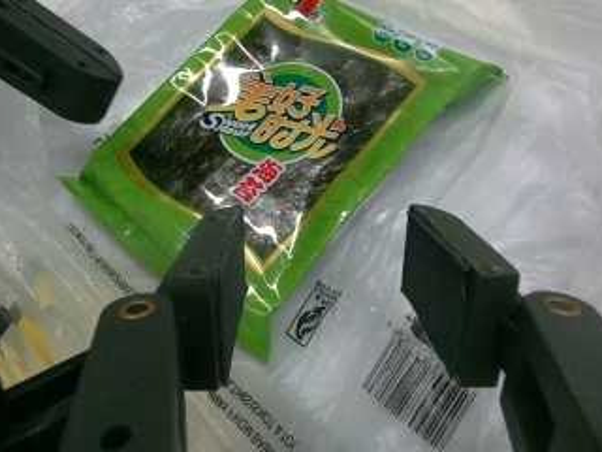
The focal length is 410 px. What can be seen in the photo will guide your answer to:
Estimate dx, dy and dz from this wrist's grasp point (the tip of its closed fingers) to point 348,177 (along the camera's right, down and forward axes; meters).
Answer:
(0.008, -0.023, 0.031)

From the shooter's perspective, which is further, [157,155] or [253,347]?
[157,155]

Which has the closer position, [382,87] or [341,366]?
[341,366]

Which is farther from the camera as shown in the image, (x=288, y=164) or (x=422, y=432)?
(x=288, y=164)

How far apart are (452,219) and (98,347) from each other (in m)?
0.07

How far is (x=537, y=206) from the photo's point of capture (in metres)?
0.14

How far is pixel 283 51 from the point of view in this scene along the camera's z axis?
17.5 centimetres

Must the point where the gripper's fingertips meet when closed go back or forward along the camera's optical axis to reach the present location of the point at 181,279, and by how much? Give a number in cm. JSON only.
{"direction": "back", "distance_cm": 4.0}

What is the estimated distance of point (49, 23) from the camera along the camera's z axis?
13.4 cm

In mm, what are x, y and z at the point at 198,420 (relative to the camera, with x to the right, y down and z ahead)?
(-34, 64, 133)

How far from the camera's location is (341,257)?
0.15 metres

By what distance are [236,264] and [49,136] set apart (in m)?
0.16

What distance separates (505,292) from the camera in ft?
0.23

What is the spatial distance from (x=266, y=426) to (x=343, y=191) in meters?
0.08

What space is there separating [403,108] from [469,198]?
0.04 m

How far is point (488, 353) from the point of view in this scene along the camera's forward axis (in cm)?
7.4

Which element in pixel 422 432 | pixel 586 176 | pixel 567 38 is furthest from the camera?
pixel 567 38

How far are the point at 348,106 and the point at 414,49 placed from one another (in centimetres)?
3.4

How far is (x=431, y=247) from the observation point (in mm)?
86

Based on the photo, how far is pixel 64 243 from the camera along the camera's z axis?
16.5 cm

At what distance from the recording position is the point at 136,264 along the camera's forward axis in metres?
0.16

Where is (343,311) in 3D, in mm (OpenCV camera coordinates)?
(14, 29, 139)

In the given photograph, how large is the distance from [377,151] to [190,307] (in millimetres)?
95

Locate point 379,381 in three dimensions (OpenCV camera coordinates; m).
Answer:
(0.024, 0.048, 0.127)

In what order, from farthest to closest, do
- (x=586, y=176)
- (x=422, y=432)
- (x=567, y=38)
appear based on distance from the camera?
(x=567, y=38) > (x=586, y=176) > (x=422, y=432)

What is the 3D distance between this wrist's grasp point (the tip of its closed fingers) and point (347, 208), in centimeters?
3.0

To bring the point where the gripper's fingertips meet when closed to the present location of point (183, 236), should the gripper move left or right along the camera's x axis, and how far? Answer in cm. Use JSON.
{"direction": "left", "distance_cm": 5.0}
